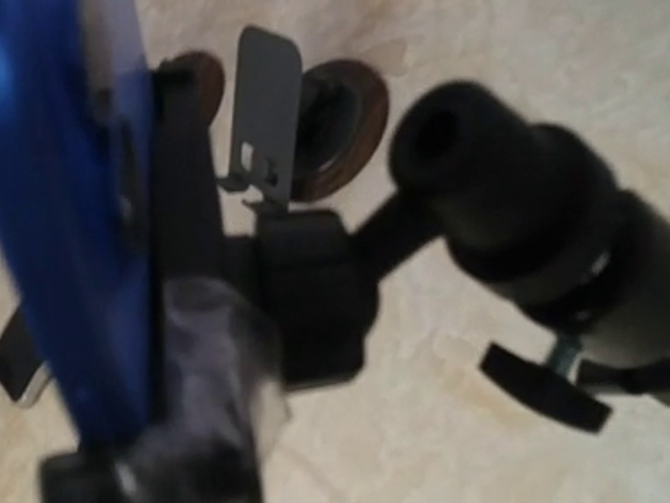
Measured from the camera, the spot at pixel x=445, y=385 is 16.2 inches away.
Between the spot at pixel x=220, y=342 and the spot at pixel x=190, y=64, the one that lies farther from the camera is the spot at pixel x=190, y=64.
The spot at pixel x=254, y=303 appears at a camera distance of 4.7 inches.
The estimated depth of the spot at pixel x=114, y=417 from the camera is 3.7 inches.
